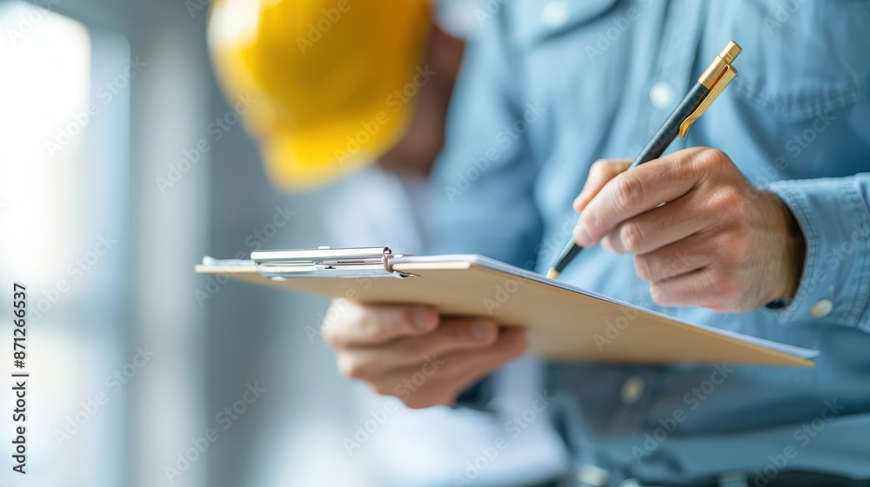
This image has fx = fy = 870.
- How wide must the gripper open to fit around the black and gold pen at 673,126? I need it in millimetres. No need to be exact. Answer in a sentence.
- From the image, the width of the black and gold pen at 673,126 is estimated at 11 mm.
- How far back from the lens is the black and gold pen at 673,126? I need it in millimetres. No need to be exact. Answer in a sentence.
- From the viewpoint of this photo, the black and gold pen at 673,126 is 413 mm away.
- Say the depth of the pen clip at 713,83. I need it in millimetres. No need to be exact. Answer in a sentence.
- Looking through the camera, the pen clip at 713,83 is about 395 mm away.
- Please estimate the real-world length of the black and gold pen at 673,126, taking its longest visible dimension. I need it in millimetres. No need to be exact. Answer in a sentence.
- The overall length of the black and gold pen at 673,126 works out to 139 mm.
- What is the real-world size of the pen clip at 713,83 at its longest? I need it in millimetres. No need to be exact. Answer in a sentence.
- The longest visible dimension of the pen clip at 713,83 is 49 mm.
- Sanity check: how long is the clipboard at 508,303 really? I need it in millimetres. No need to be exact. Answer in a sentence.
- At its longest, the clipboard at 508,303 measures roughly 291 mm.
